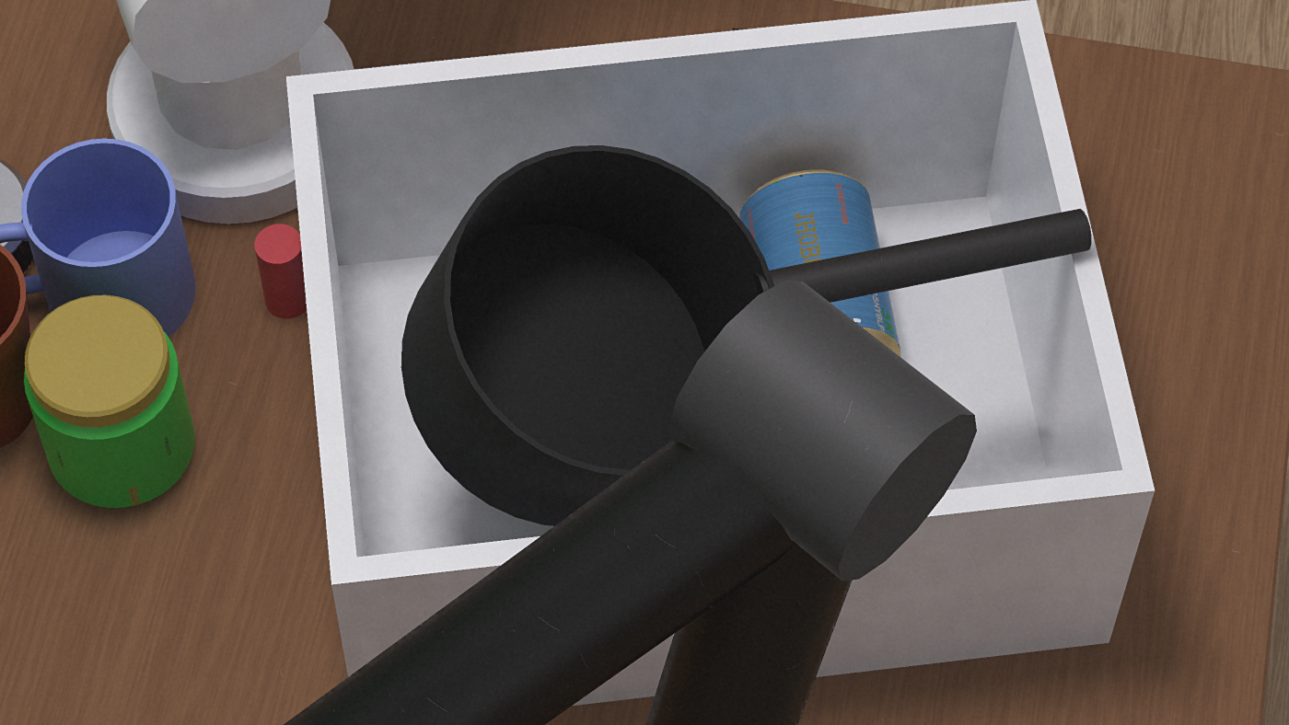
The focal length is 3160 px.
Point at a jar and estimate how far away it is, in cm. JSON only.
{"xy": [109, 401], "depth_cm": 163.7}
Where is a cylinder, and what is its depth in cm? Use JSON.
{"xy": [281, 270], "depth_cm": 173.9}
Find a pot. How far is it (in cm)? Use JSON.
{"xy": [615, 316], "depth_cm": 162.5}
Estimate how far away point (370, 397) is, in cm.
175.3
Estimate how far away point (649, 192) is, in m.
1.585
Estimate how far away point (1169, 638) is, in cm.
168.3
